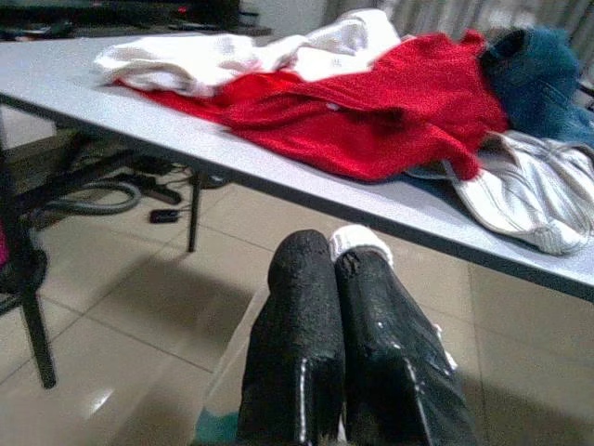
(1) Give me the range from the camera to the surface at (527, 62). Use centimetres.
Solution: Approximately 38.3 cm.
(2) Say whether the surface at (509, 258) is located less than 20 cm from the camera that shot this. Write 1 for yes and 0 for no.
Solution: 0
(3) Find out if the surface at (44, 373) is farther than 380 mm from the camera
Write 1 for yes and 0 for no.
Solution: 1
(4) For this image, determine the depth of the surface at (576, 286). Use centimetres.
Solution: Approximately 30.6 cm.
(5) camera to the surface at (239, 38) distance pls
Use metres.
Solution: Approximately 0.517 m.
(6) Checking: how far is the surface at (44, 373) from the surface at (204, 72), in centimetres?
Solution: Approximately 73.3 cm.
